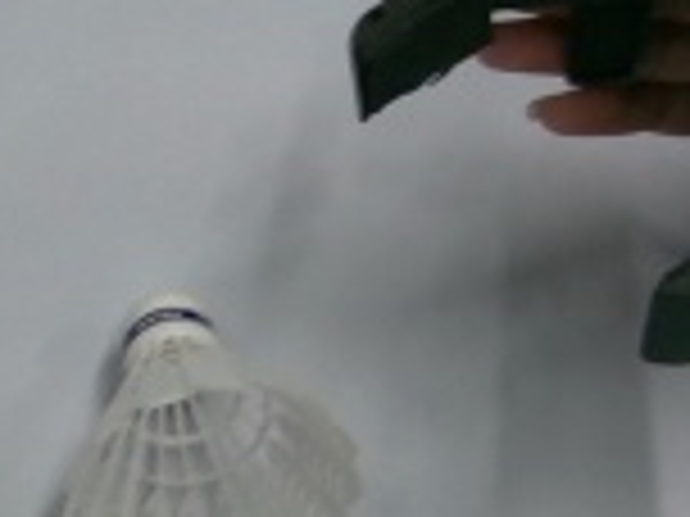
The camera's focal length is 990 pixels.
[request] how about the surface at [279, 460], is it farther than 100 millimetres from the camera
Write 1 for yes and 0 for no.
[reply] 1
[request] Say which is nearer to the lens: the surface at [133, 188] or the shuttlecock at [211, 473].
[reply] The shuttlecock at [211, 473]
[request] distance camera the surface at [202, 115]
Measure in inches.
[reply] Approx. 13.7 inches
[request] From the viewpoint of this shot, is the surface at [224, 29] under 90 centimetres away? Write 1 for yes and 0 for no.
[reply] 1
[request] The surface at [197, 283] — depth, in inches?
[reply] Approx. 11.4 inches
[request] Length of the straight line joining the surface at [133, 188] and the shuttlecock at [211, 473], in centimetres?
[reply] Approx. 11.1 centimetres
